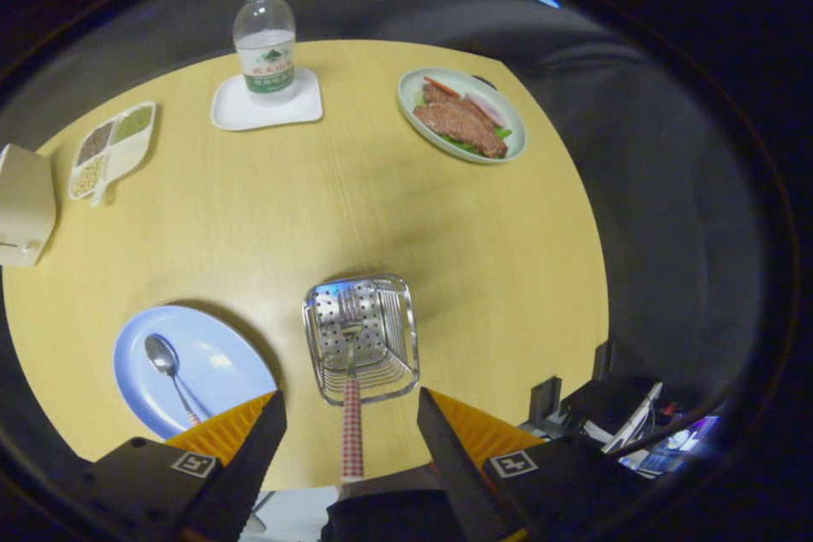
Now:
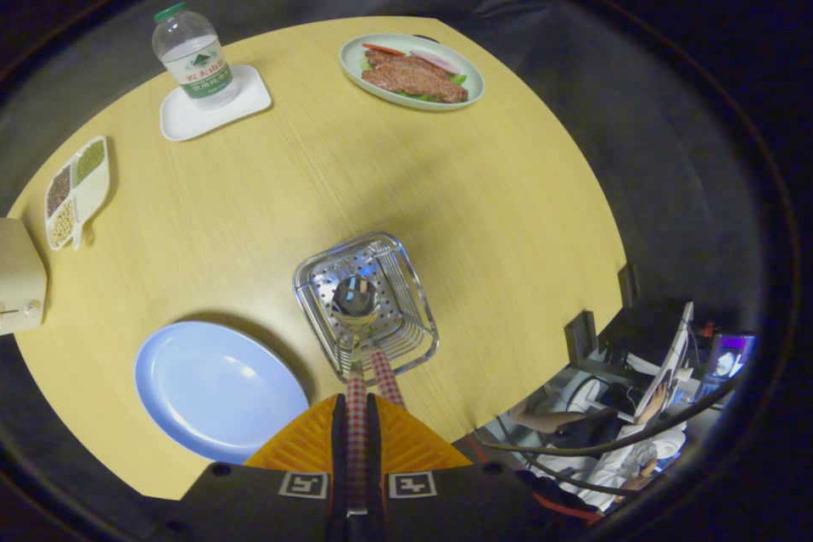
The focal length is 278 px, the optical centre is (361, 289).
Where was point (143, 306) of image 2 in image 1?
[144, 281]
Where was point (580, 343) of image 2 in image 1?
[543, 404]
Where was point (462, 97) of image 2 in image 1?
[501, 153]
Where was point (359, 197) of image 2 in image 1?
[377, 229]
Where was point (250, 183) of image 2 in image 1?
[281, 191]
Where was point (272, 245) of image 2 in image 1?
[284, 255]
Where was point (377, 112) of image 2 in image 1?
[417, 150]
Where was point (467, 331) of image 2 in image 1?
[440, 373]
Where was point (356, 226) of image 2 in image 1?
[367, 257]
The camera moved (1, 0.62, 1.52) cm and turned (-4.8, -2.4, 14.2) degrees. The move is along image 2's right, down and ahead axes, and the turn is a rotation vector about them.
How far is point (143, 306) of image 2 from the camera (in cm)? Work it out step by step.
Match in image 1: (144, 281)
Lens distortion: too large to triangulate
Depth by eye: about 24.9 cm
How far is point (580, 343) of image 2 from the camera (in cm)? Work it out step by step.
Match in image 1: (543, 404)
Lens distortion: too large to triangulate
Depth by eye: about 31.3 cm
